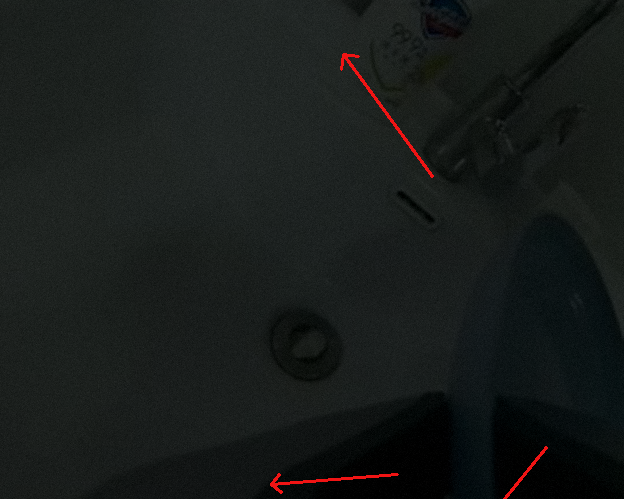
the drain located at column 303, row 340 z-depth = 311 millimetres.
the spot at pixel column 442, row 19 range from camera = 214 millimetres.
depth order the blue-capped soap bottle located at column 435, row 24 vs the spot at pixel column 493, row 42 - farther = The spot at pixel column 493, row 42.
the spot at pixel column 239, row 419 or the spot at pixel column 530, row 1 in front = The spot at pixel column 239, row 419.
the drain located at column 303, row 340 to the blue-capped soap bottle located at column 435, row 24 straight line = 278 millimetres.
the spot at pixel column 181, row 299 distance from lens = 293 millimetres.
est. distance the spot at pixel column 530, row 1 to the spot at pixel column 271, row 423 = 563 millimetres.
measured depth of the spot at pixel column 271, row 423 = 269 millimetres.
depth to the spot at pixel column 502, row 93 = 245 millimetres.
